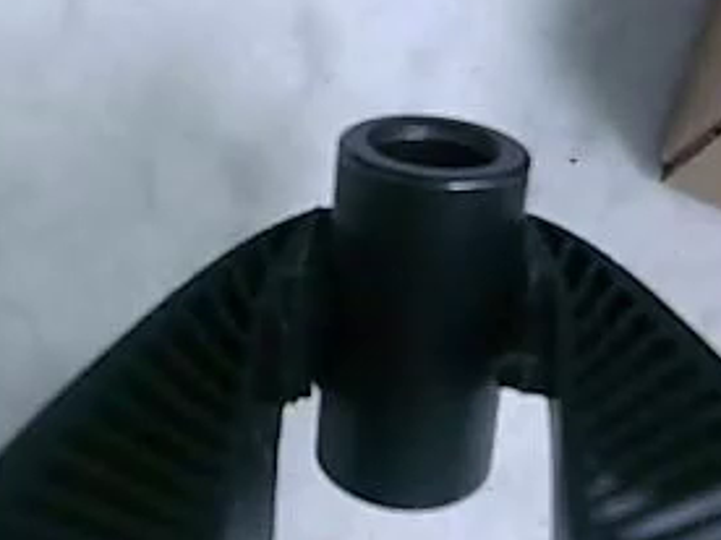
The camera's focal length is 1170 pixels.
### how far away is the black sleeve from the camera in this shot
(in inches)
5 inches

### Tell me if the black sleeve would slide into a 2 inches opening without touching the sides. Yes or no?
yes

